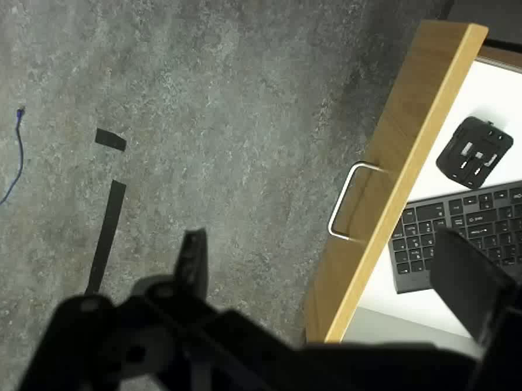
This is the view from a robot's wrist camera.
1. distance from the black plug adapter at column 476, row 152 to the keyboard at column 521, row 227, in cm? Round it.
The distance is about 14 cm.
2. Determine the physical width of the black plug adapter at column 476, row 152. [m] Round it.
I'd put it at 0.06 m.
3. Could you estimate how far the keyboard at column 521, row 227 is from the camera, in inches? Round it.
Roughly 22 in.
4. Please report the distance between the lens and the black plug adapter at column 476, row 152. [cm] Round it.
Looks like 51 cm.
